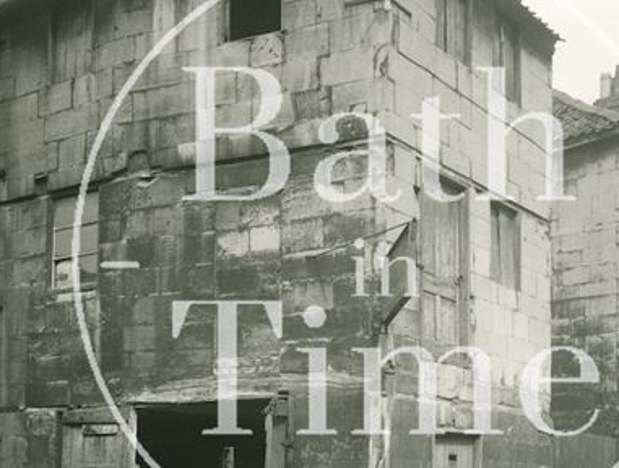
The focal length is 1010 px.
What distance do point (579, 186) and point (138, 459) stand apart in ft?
35.4

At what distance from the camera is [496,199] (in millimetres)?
14132

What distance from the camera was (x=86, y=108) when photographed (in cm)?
1398

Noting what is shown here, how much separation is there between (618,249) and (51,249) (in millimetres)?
10832

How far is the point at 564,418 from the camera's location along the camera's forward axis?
63.3 feet

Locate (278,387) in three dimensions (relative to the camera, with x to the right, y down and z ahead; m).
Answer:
(-0.36, 1.77, 11.65)

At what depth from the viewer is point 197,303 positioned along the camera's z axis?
40.9 feet

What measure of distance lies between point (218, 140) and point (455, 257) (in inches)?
135

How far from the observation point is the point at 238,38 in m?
13.0

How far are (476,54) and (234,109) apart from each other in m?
3.68

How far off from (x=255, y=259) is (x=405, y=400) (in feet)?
8.05

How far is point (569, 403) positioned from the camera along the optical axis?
19.3m

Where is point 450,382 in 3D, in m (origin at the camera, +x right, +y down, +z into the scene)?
(1.80, 1.90, 12.75)

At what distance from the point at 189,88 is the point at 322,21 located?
6.48ft

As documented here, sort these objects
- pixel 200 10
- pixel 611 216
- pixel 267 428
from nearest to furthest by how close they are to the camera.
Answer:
pixel 267 428 → pixel 200 10 → pixel 611 216

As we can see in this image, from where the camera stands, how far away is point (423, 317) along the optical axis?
40.4ft

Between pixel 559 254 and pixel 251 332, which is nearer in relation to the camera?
pixel 251 332

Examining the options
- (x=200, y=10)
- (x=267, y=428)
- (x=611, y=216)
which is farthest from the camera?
(x=611, y=216)

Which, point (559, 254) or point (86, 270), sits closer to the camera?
point (86, 270)

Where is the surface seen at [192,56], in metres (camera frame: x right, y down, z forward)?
(-1.46, -2.24, 13.04)

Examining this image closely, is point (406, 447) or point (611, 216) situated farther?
point (611, 216)

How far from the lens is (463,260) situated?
1331 centimetres

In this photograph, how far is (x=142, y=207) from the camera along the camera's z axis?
1318 centimetres
